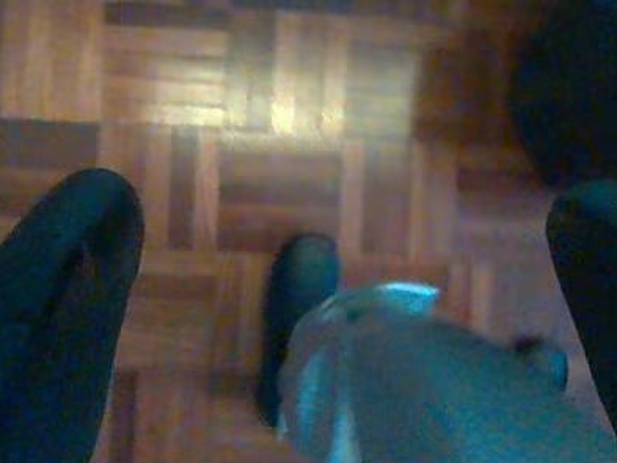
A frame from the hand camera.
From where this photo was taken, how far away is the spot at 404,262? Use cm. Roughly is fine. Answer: Around 66 centimetres.
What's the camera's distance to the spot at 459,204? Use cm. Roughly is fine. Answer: Approximately 66 centimetres.
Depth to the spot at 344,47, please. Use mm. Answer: Somewhere near 638 millimetres.
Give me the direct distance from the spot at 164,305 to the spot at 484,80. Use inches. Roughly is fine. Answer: They're about 16 inches apart.
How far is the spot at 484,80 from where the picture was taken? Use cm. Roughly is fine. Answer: Roughly 65 centimetres.
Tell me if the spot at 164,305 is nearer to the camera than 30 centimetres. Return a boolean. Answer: False
